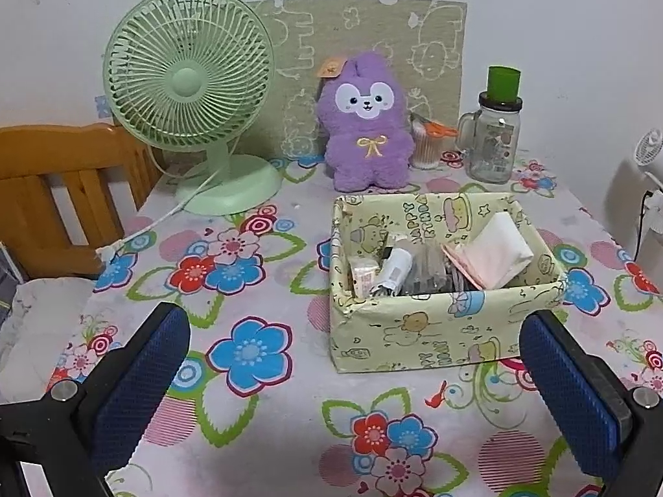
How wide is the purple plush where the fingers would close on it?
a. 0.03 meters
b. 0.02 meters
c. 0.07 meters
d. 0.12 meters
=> d.
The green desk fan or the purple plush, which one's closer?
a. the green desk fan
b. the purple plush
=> a.
